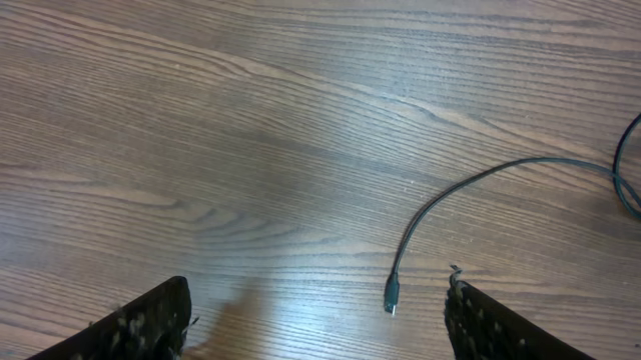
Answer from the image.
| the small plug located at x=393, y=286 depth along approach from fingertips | 21.4 cm. |
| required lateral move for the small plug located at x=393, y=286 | Right. |
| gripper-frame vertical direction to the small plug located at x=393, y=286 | Down. |
